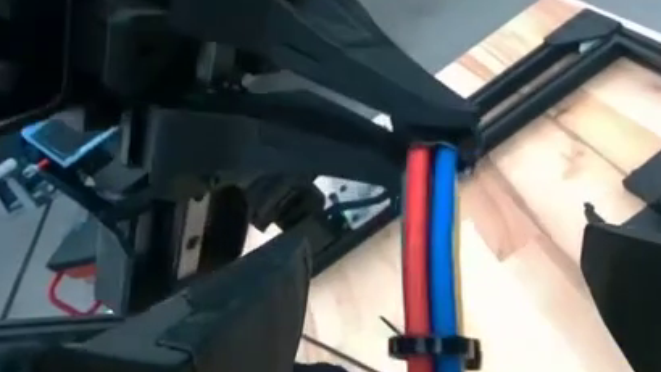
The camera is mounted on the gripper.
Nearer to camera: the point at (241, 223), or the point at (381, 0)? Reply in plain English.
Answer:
The point at (241, 223).
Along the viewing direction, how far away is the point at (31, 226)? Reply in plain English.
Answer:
Roughly 337.5 cm.
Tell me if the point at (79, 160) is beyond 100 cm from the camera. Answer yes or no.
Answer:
yes
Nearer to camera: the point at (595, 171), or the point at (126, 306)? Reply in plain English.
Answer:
The point at (126, 306) is in front.
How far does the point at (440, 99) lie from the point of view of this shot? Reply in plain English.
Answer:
12.4 cm or so.
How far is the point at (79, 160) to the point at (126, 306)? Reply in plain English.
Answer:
About 247.7 cm, straight-line.
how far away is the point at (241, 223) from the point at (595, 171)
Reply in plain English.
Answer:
The distance is about 34.2 cm.
